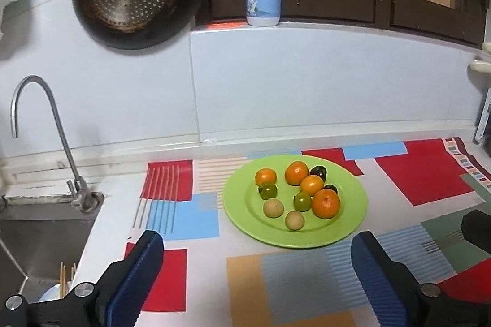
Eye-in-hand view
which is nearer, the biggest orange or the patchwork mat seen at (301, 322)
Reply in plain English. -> Should be the patchwork mat.
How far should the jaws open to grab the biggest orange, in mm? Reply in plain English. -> About 41 millimetres, judging by the image.
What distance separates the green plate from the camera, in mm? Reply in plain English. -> 347 millimetres, roughly.
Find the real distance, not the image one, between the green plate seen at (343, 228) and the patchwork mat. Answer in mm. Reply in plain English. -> 143 millimetres
